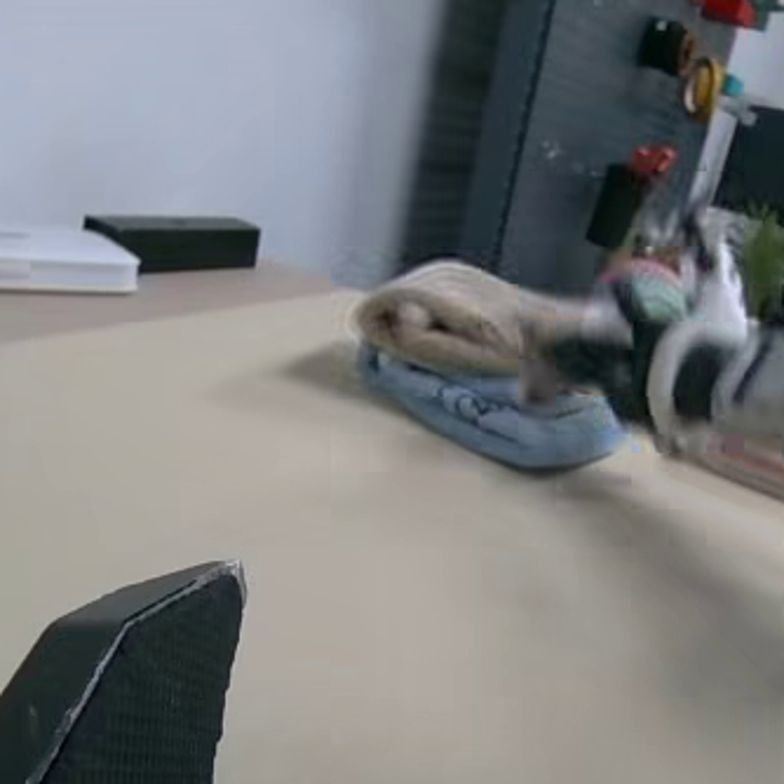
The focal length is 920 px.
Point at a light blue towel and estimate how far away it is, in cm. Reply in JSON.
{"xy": [566, 433], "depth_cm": 56.1}
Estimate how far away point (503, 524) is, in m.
0.47
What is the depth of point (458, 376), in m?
0.58
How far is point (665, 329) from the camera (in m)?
0.47
